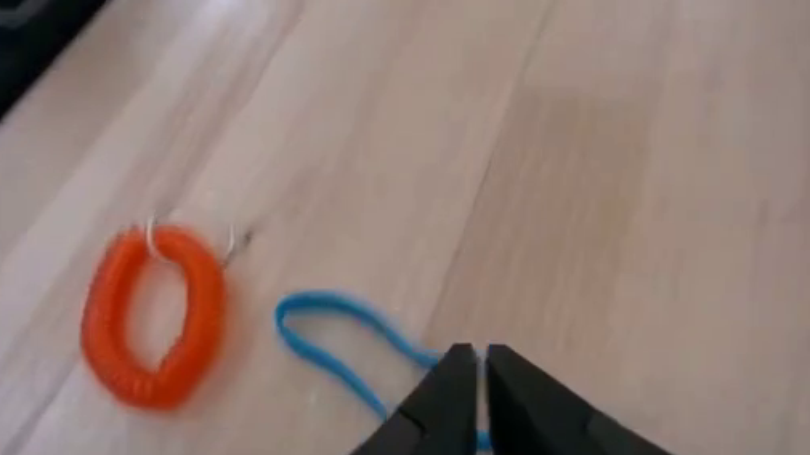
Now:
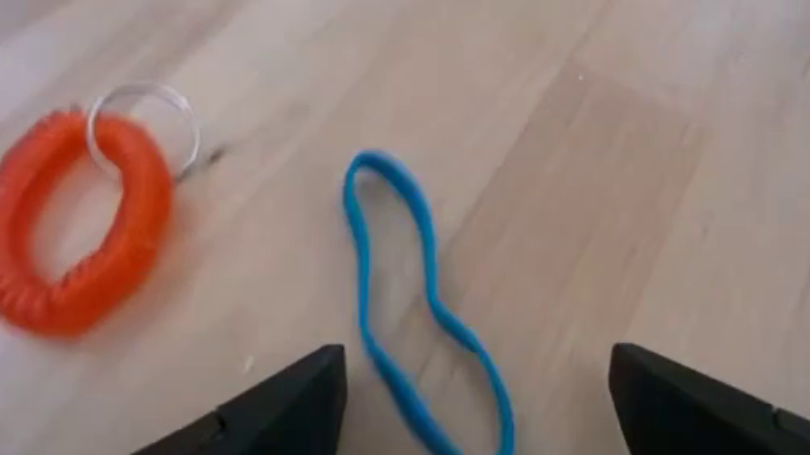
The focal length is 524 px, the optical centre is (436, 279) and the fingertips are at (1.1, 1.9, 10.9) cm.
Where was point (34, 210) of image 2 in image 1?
[123, 310]
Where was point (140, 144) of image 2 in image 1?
[190, 245]
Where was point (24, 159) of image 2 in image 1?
[106, 278]
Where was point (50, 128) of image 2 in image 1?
[120, 248]
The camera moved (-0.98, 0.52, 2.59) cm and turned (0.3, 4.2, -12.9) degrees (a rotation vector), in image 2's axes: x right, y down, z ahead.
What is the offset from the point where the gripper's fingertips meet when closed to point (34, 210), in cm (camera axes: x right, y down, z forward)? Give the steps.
Same point in image 1: (123, 310)
Lens distortion: small
With the camera's turn undone = (123, 310) rotated by (-0.3, -4.2, 12.9) degrees = (69, 236)
Parallax in x = 69 - 34 = 35 px
Pixels from centre = 69 - 436 = -367 px
Depth = (focal length * move right - pixels from centre * move ahead) / parallax = (524 * (-0.98) - (-367) * 2.59) / 35 = (-513.52 - (-950.53)) / 35 = 437.01 / 35 = 12.5 cm
Right of the camera = (x - centre x) * depth / focal length = (34 - 436) * 12.5 / 524 = -9.6 cm
Down from the camera = (y - centre y) * depth / focal length = (210 - 279) * 12.5 / 524 = -1.6 cm
Offset = (right, down, depth) - fingertips = (-9.6, -1.6, 12.5) - (1.1, 1.9, 10.9) = (-10.7, -3.5, 1.6) cm
Is that point where the fingertips would close? no
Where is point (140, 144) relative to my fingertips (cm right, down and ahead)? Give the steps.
Same point in image 1: (190, 245)
Lens distortion: small
With the camera's turn undone = (190, 245) rotated by (-0.3, -4.2, 12.9) degrees = (156, 186)
Parallax in y = 186 - 144 = 42 px
Pixels from centre = 186 - 279 = -93 px
Depth = (focal length * move down - pixels from centre * move ahead) / parallax = (524 * 0.52 - (-93) * 2.59) / 42 = (272.48 - (-240.87)) / 42 = 513.35 / 42 = 12.2 cm
Right of the camera = (x - centre x) * depth / focal length = (140 - 436) * 12.2 / 524 = -6.9 cm
Down from the camera = (y - centre y) * depth / focal length = (144 - 279) * 12.2 / 524 = -3.1 cm
Offset = (right, down, depth) - fingertips = (-6.9, -3.1, 12.2) - (1.1, 1.9, 10.9) = (-8.0, -5.0, 1.3) cm
Is that point where the fingertips would close? no
